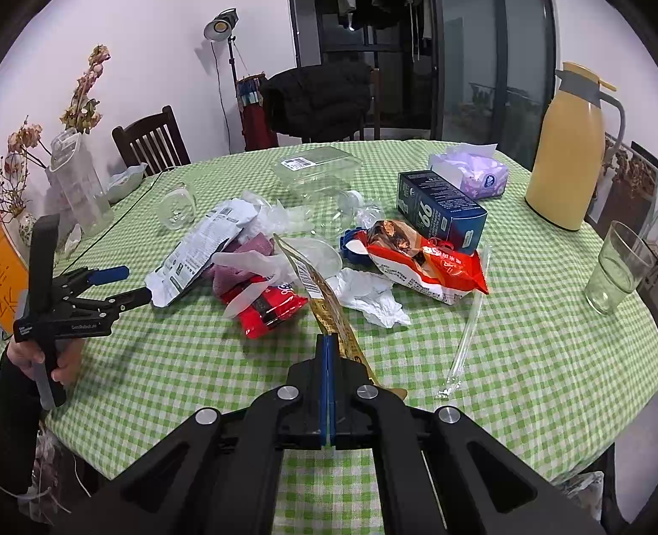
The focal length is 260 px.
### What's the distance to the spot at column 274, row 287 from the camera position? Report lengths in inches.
9.3 inches

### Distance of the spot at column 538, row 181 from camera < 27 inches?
yep

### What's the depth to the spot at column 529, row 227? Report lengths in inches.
13.1 inches

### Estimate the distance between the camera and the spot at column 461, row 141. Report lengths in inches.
73.0 inches

